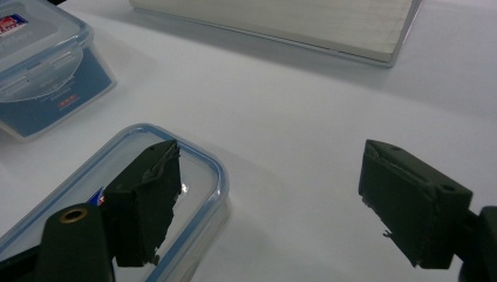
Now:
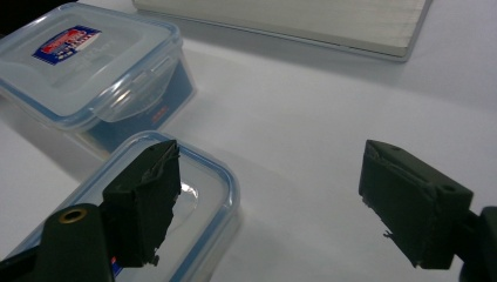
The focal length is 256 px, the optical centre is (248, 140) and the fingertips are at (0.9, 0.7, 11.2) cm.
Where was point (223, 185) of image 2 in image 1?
[212, 175]
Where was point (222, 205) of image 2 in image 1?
[210, 194]
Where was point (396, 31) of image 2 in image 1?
[383, 38]
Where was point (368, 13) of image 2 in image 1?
[357, 20]
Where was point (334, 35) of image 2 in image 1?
[324, 40]
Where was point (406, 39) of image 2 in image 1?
[391, 46]
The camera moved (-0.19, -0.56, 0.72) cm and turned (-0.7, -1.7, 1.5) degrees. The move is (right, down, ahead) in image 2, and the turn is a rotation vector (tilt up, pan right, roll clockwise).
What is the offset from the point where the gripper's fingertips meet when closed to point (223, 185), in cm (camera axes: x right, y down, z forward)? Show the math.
Match in image 1: (212, 175)
Lens distortion: small
Corrected for the turn = (212, 175) rotated by (0.7, 1.7, -1.5) degrees = (221, 173)
Disparity in y = 173 - 185 = -12 px
Pixels from centre = 173 - 140 = 33 px
Depth = (focal length · move down - pixels from centre · move ahead) / disparity = (256 · (-0.56) - 33 · 0.72) / (-12) = (-143.36 - 23.76) / (-12) = -167.12 / (-12) = 13.9 cm
Right of the camera = (x - centre x) · depth / focal length = (223 - 248) · 13.9 / 256 = -1.4 cm
Down from the camera = (y - centre y) · depth / focal length = (185 - 140) · 13.9 / 256 = 2.4 cm
Offset = (right, down, depth) - fingertips = (-1.4, 2.4, 13.9) - (0.9, 0.7, 11.2) = (-2.3, 1.7, 2.7) cm
Would closing now pinch that exact spot? no
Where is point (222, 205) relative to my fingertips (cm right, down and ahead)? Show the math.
Match in image 1: (210, 194)
Lens distortion: small
Corrected for the turn = (210, 194) rotated by (0.7, 1.7, -1.5) degrees = (219, 191)
Disparity in y = 191 - 205 = -14 px
Pixels from centre = 191 - 140 = 51 px
Depth = (focal length · move down - pixels from centre · move ahead) / disparity = (256 · (-0.56) - 51 · 0.72) / (-14) = (-143.36 - 36.72) / (-14) = -180.08 / (-14) = 12.9 cm
Right of the camera = (x - centre x) · depth / focal length = (222 - 248) · 12.9 / 256 = -1.3 cm
Down from the camera = (y - centre y) · depth / focal length = (205 - 140) · 12.9 / 256 = 3.3 cm
Offset = (right, down, depth) - fingertips = (-1.3, 3.3, 12.9) - (0.9, 0.7, 11.2) = (-2.2, 2.6, 1.7) cm
Would closing now pinch that exact spot? no
